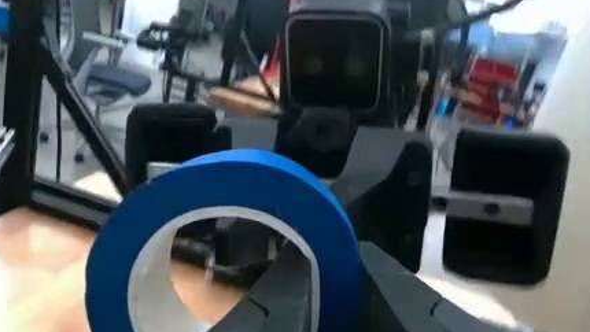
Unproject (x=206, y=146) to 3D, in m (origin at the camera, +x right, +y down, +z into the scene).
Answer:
(-0.043, -0.009, 0.214)

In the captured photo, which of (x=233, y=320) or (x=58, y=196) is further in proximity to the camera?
(x=58, y=196)

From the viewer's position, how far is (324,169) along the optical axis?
0.19 meters

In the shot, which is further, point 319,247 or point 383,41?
point 383,41

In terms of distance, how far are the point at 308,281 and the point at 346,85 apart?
5.63 inches

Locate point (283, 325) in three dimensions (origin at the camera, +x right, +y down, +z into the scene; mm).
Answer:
(-2, 23, 64)

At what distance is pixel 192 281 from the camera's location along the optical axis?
0.56 metres

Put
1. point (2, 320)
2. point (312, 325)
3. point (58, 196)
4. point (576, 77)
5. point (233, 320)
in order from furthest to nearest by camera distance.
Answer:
point (58, 196) → point (2, 320) → point (576, 77) → point (312, 325) → point (233, 320)

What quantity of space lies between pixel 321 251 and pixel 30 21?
59.3cm

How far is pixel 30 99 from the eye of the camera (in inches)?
22.52

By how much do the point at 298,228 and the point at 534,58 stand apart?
4.50 meters

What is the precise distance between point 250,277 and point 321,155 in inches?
16.74

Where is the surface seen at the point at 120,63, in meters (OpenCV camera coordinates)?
(-1.255, -0.730, 3.186)

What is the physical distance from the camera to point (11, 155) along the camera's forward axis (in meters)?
0.59

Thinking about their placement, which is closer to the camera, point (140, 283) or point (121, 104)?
point (140, 283)

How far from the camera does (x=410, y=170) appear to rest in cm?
17.3

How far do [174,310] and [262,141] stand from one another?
9.5 cm

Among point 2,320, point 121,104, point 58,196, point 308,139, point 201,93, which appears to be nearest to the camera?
point 308,139

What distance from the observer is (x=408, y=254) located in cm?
16.8

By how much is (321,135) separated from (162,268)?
10.5cm

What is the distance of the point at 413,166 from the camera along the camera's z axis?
0.17 meters

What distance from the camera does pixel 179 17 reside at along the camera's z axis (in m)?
2.02

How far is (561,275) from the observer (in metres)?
0.32
